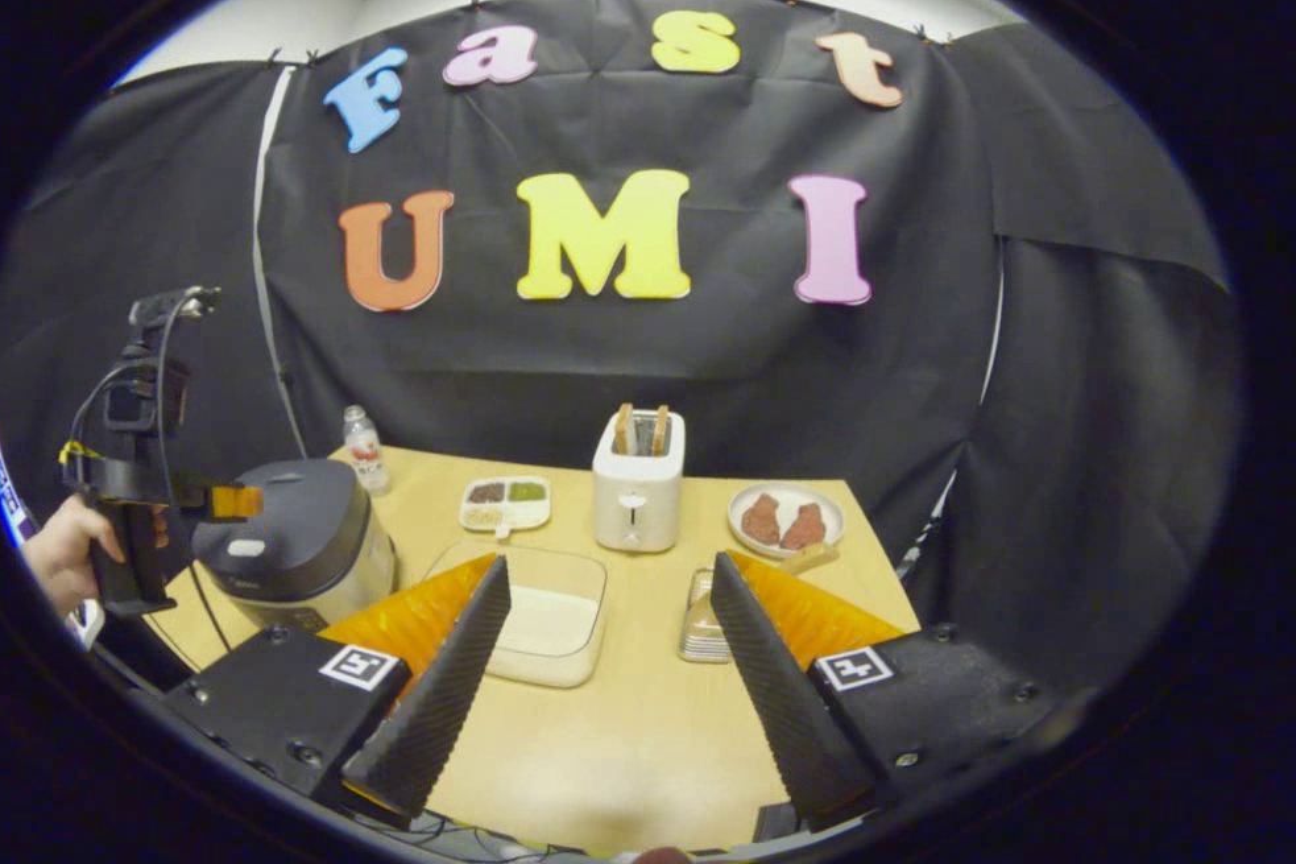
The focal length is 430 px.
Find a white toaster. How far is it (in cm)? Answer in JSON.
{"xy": [640, 483], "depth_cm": 57.5}
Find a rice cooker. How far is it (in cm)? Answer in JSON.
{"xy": [292, 554], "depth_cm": 31.1}
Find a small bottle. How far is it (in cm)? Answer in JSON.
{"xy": [363, 445], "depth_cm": 69.3}
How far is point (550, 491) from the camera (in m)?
0.789
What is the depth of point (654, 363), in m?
0.904
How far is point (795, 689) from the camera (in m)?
0.062
